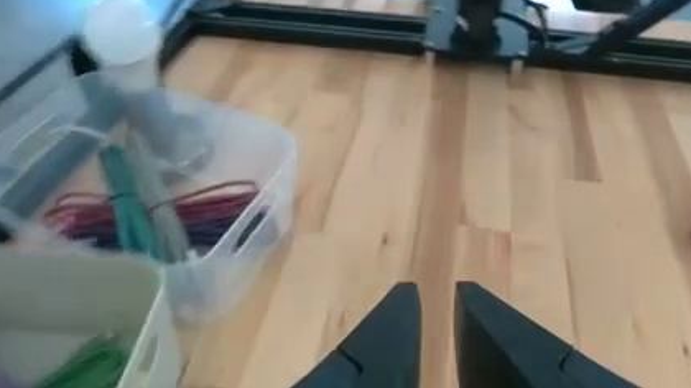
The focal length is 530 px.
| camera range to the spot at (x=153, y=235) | 16 in |
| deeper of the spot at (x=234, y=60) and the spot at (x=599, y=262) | The spot at (x=234, y=60) |
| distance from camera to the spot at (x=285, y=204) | 16 in |
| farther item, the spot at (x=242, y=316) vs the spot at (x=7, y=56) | The spot at (x=7, y=56) |
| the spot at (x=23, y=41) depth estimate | 104 in |
